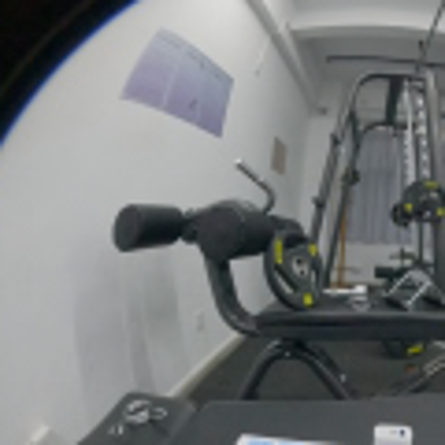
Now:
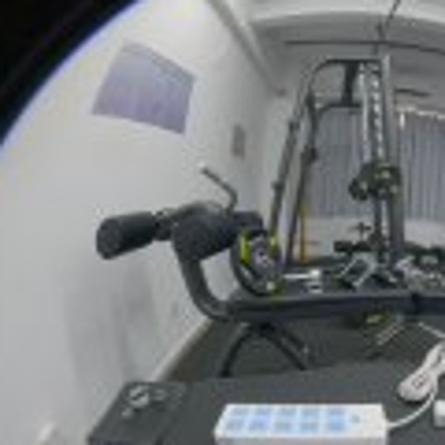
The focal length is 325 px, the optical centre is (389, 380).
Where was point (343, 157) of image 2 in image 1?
[384, 181]
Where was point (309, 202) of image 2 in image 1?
[349, 226]
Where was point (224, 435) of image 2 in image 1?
out of view
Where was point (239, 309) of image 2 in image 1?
[270, 323]
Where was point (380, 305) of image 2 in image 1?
[431, 330]
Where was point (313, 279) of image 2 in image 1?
[357, 295]
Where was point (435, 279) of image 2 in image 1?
out of view
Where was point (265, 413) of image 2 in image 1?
out of view
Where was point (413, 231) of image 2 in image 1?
out of view
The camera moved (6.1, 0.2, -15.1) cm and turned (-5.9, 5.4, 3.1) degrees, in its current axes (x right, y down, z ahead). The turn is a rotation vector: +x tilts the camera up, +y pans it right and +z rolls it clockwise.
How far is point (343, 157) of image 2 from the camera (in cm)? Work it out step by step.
In image 1: (384, 181)
Lens distortion: too large to triangulate
Estimated depth ~ 362.1 cm
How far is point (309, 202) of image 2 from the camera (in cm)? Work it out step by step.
In image 1: (349, 226)
Lens distortion: too large to triangulate
Estimated depth ~ 391.6 cm
